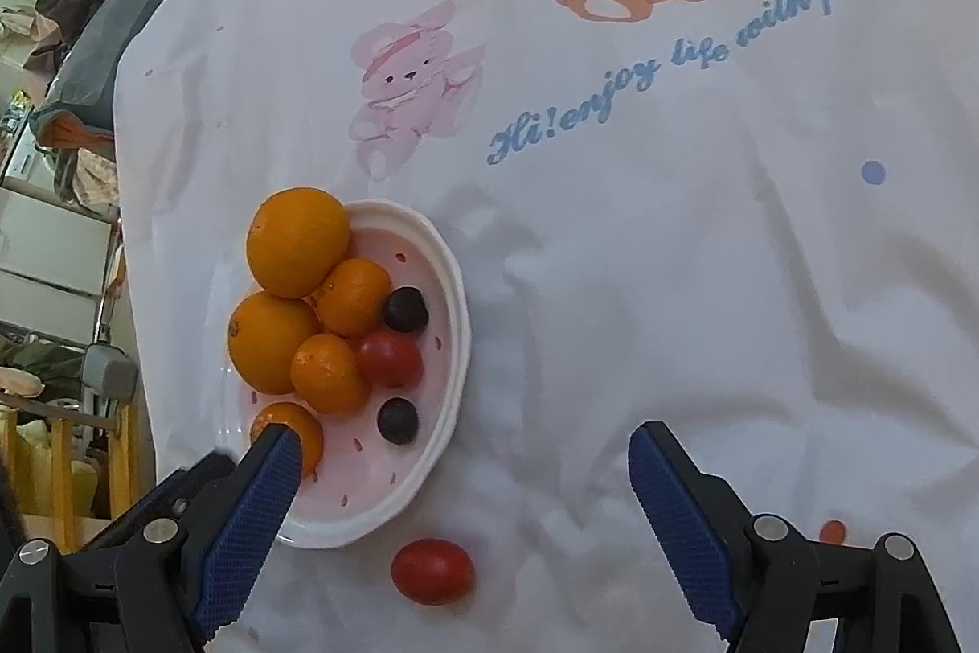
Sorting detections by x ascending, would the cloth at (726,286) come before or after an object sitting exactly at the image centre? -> after
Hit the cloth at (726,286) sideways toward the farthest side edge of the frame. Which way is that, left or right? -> left
